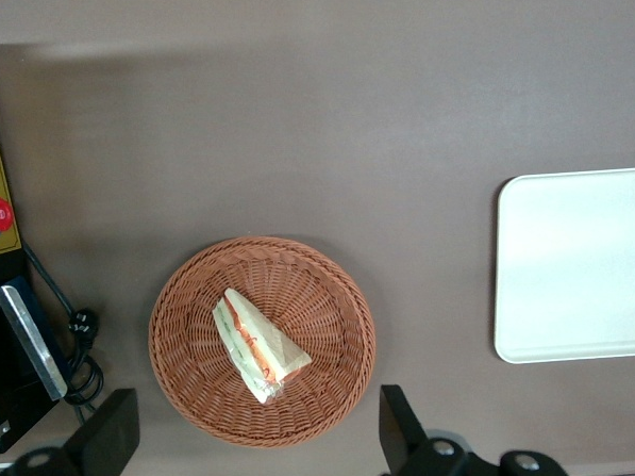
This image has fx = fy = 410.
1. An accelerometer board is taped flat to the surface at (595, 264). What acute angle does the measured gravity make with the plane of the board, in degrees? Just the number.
90
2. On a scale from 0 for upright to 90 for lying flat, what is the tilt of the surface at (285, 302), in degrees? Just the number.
88
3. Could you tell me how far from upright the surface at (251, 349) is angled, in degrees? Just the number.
46
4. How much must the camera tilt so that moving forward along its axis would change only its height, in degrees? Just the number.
10
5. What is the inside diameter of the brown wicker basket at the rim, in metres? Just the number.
0.273
